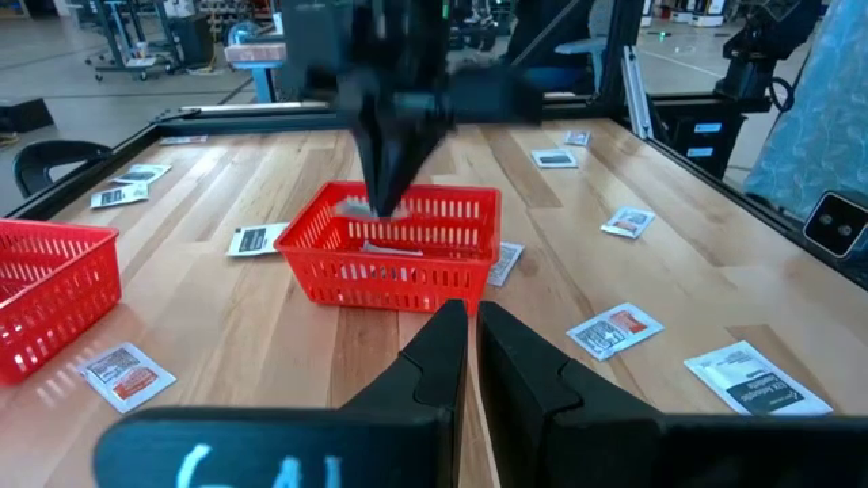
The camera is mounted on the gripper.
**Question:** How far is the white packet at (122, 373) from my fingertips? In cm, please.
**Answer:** 27.9

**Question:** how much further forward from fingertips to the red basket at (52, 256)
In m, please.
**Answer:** 0.222

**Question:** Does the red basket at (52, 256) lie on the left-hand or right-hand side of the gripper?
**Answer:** left

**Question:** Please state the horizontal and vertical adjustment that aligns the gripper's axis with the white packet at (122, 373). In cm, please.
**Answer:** 21.3 to the left, 11.6 down

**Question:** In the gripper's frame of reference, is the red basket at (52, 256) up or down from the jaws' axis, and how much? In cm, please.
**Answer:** 6.8 down

